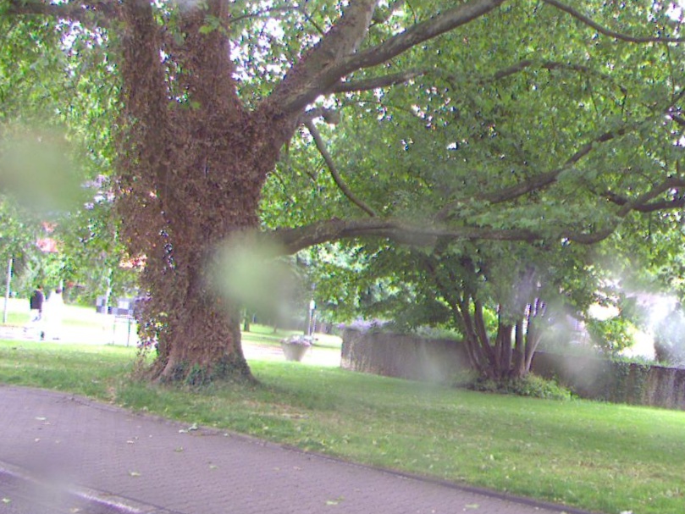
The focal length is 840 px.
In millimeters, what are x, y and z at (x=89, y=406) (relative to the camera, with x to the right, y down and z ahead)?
(-3478, 2035, 12092)

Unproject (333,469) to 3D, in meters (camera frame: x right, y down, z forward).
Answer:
(-0.10, 2.17, 8.81)

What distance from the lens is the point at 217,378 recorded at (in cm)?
1364

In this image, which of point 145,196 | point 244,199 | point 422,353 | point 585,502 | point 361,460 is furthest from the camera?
point 422,353

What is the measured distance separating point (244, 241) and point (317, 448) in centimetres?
528

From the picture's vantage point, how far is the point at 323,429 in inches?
424

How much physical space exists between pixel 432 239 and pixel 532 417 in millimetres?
4449

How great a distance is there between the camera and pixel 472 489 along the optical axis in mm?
8046

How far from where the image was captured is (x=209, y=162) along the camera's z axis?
14.0 m

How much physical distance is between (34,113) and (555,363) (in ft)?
53.2

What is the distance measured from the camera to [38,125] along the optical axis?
2135 centimetres

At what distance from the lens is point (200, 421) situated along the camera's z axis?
11.0 m

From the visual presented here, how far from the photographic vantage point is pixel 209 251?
1344 centimetres

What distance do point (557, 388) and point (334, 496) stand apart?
19.7m

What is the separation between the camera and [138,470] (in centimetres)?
801

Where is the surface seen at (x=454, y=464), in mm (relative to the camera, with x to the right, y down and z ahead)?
(1218, 2185, 8931)

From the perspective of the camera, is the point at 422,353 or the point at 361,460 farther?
the point at 422,353

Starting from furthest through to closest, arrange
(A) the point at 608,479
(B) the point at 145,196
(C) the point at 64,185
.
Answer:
(C) the point at 64,185, (B) the point at 145,196, (A) the point at 608,479

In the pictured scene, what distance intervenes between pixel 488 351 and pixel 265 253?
13.6 meters

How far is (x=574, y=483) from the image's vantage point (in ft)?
26.7

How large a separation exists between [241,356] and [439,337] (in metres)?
15.7

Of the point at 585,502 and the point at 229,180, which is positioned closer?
the point at 585,502

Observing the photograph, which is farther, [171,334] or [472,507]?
[171,334]
